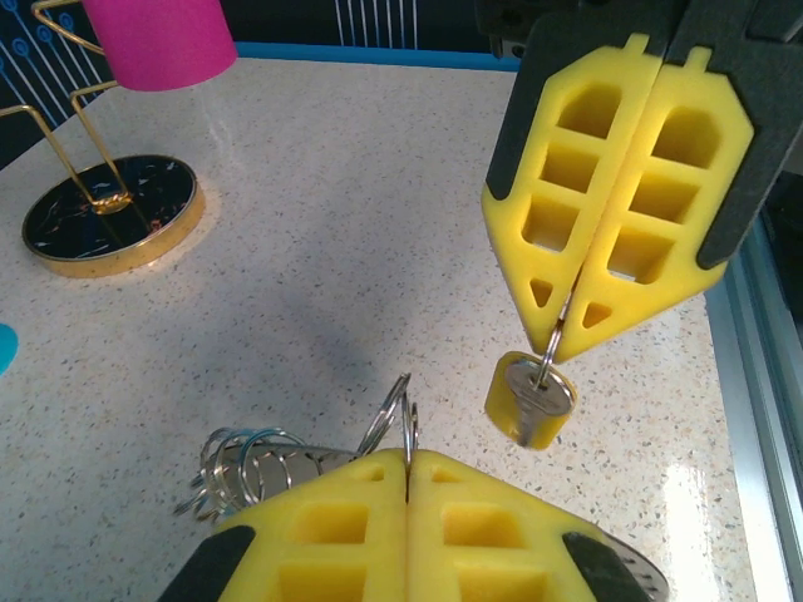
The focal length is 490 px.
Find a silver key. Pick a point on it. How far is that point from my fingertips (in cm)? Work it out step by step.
Where the fingertips would meet: at (408, 479), depth ≈ 9.3 cm
Silver key: at (542, 400), depth ≈ 10.9 cm
Ahead = object depth - fingertip depth = 10.9 - 9.3 = 1.6 cm
Right of the fingertips ≈ 3.0 cm
Down from the fingertips ≈ -1.2 cm
Total distance = √(ahead² + right² + down²) = √(1.6² + 3.0² + (-1.2)²) = 3.6 cm
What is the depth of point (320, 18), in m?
0.687
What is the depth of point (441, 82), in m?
0.598
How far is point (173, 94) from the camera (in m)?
0.625
